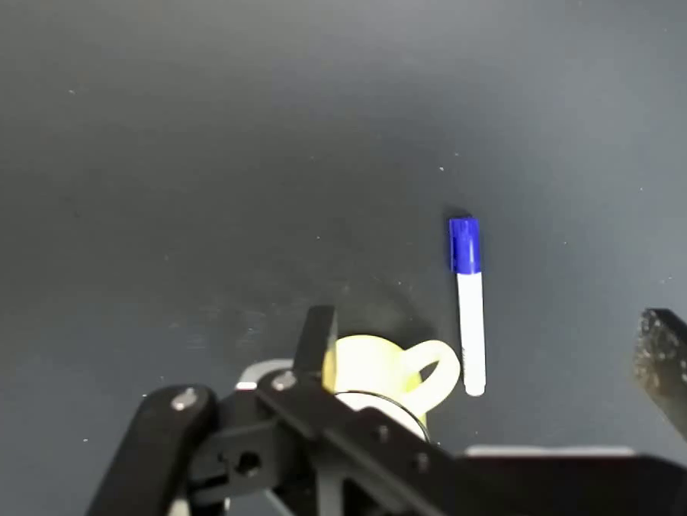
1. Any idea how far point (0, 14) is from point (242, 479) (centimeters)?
36.8 centimeters
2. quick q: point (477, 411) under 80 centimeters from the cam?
yes
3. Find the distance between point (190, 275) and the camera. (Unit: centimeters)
40.8 centimeters
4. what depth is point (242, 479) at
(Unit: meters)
0.116 meters
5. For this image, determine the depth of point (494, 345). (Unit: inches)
15.8 inches
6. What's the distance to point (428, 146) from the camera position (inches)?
14.2 inches
